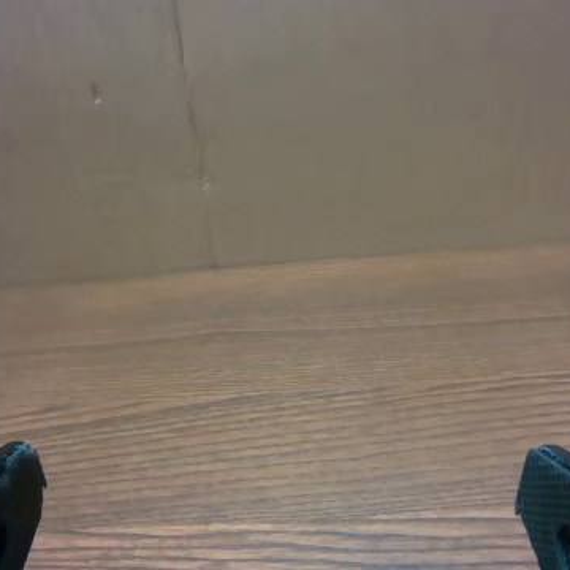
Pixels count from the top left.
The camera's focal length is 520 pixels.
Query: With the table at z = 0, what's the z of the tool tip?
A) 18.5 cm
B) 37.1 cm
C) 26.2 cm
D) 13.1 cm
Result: A) 18.5 cm
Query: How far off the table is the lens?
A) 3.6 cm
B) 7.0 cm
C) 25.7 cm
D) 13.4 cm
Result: C) 25.7 cm
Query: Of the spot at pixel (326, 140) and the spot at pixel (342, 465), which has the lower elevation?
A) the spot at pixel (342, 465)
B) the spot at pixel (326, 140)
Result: A) the spot at pixel (342, 465)
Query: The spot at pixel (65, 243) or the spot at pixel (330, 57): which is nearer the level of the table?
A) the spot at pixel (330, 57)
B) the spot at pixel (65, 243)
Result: B) the spot at pixel (65, 243)
